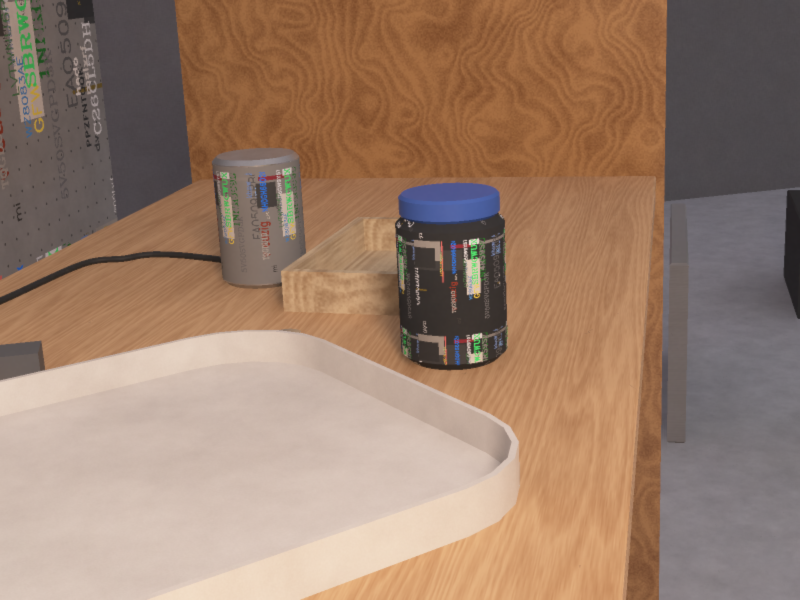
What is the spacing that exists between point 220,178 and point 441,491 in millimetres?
471

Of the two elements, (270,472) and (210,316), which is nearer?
(270,472)

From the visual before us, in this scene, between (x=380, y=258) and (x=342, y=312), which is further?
(x=380, y=258)

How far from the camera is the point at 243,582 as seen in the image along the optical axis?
0.504 metres

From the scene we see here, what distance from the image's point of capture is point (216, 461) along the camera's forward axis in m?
0.664

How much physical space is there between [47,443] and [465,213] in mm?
292

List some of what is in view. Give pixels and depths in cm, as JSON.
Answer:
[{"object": "jar", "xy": [451, 275], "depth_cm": 77.5}]

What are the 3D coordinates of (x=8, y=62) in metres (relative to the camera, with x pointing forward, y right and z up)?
(1.348, -0.439, 0.266)

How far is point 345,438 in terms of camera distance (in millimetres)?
687

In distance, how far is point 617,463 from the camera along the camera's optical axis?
2.112ft

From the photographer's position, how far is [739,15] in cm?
462.4

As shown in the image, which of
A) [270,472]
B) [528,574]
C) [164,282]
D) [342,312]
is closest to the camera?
[528,574]

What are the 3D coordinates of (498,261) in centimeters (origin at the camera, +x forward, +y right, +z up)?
(78.9, 6.5, 2.5)

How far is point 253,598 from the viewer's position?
508 mm

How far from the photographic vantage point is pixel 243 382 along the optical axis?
787 mm

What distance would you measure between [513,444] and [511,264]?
46.2 centimetres

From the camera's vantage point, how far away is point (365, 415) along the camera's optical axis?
720 millimetres

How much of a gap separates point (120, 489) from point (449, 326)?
249mm
